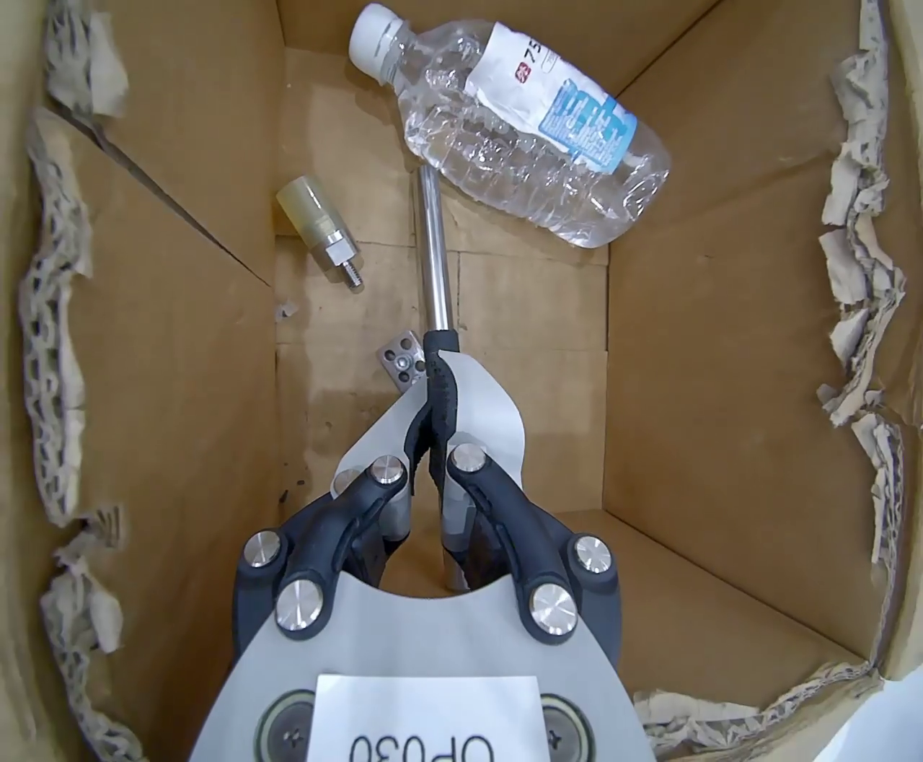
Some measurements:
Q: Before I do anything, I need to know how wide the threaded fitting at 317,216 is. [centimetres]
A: 2.3cm
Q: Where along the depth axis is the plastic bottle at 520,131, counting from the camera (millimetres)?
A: 170mm
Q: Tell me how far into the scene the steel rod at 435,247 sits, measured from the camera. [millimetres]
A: 193mm
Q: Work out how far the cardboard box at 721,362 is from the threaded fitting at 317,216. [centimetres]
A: 21.6cm
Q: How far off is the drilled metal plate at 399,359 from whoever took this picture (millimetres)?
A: 202mm
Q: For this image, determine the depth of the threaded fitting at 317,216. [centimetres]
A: 18.1cm
